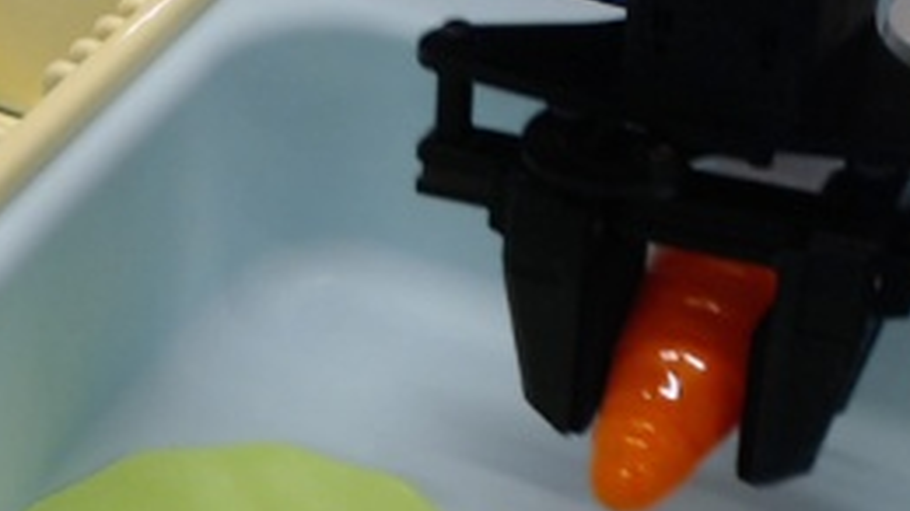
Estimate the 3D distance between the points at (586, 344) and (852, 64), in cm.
6.3
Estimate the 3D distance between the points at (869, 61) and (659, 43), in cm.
3.9
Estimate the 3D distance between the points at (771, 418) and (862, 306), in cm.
2.8
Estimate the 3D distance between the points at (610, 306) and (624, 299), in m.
0.008
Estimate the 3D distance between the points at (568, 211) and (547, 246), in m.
0.008
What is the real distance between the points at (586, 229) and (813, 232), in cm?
3.6
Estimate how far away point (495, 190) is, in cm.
36.0
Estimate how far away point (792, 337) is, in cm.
33.7
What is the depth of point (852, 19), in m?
0.332
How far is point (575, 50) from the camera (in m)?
0.345
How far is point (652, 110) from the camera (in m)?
0.329
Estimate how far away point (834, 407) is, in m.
0.342
